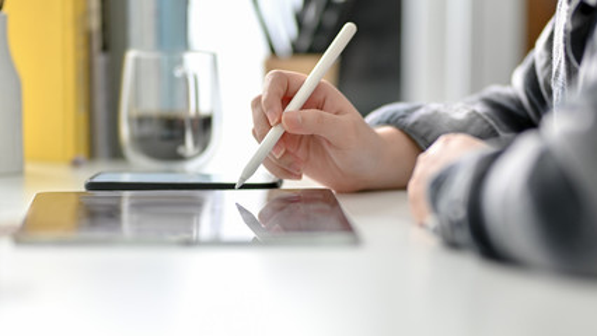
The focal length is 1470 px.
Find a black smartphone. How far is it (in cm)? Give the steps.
Position in the image: (175, 181)
Opposite edges: (84, 182), (280, 181)
Apparent span = sqrt((280 - 84)^2 + (182 - 181)^2) = 196 px
Physical span ≈ 15.3 cm
Depth = focal length * physical span / apparent span = 1470 * 15.3 / 196 = 114.8 cm
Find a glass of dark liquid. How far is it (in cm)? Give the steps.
Position in the image: (170, 109)
Opposite edges: (167, 170), (171, 52)
Apparent span = sqrt((171 - 167)^2 + (170 - 52)^2) = 118 px
Physical span ≈ 11.4 cm
Depth = focal length * physical span / apparent span = 1470 * 11.4 / 118 = 142.0 cm
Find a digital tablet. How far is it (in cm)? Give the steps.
Position in the image: (188, 217)
Opposite edges: (25, 217), (345, 217)
Apparent span = 345 - 25 = 320 px
Physical span ≈ 21.0 cm
Depth = focal length * physical span / apparent span = 1470 * 21.0 / 320 = 96.5 cm
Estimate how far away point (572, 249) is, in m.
0.821
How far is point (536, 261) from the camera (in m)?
0.834
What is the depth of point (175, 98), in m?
1.425
